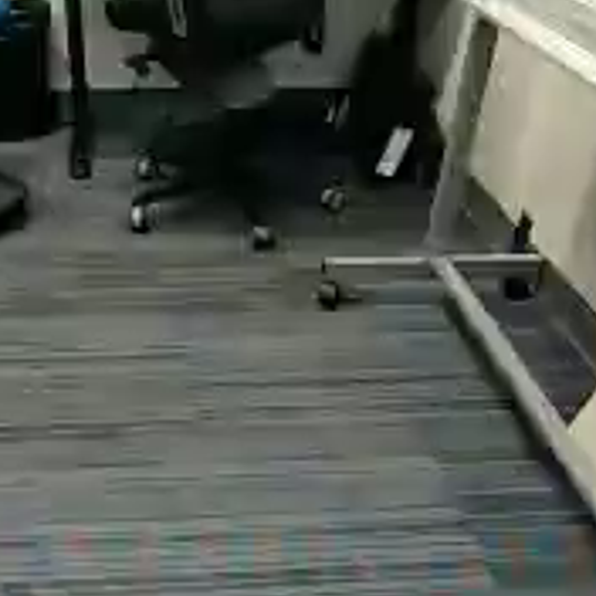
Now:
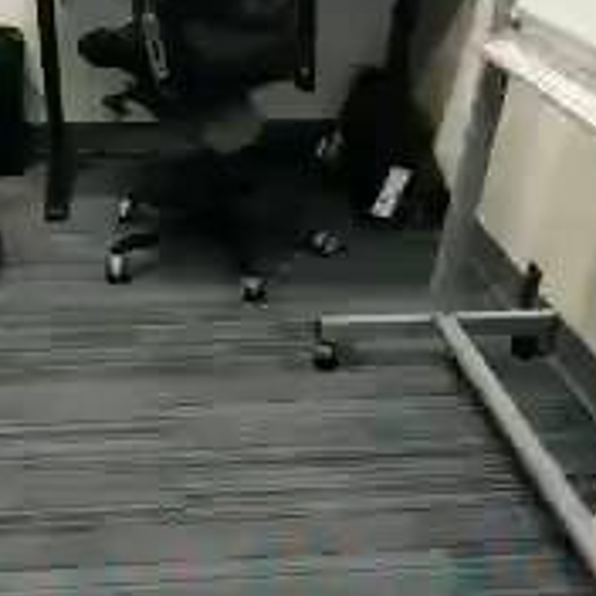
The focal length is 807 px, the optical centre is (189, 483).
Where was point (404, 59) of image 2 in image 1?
[411, 28]
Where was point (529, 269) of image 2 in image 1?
[521, 219]
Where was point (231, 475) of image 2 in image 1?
[241, 395]
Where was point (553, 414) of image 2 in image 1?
[539, 346]
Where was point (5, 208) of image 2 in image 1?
[32, 165]
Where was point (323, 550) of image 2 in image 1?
[323, 456]
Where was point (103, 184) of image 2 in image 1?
[123, 144]
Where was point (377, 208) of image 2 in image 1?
[381, 166]
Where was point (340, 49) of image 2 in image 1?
[350, 18]
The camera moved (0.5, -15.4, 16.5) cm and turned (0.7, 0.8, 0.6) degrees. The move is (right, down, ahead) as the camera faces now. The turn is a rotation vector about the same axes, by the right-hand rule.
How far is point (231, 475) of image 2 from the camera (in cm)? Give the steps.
Match in image 1: (241, 395)
Lens distortion: small
Corrected for the turn = (241, 395) rotated by (-0.7, -0.8, -0.6) degrees = (229, 405)
Parallax in y = 405 - 475 = -70 px
Pixels from centre = 405 - 483 = -78 px
Depth = (focal length · move down - pixels from centre · move ahead) / parallax = (807 · (-15.4) - (-78) · 16.5) / (-70) = (-12427.8 - (-1287)) / (-70) = -11140.8 / (-70) = 159.2 cm
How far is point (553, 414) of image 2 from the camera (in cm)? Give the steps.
Match in image 1: (539, 346)
Lens distortion: small
Corrected for the turn = (539, 346) rotated by (-0.7, -0.8, -0.6) degrees = (524, 353)
Parallax in y = 353 - 414 = -61 px
Pixels from centre = 353 - 483 = -130 px
Depth = (focal length · move down - pixels from centre · move ahead) / parallax = (807 · (-15.4) - (-130) · 16.5) / (-61) = (-12427.8 - (-2145)) / (-61) = -10282.8 / (-61) = 168.6 cm
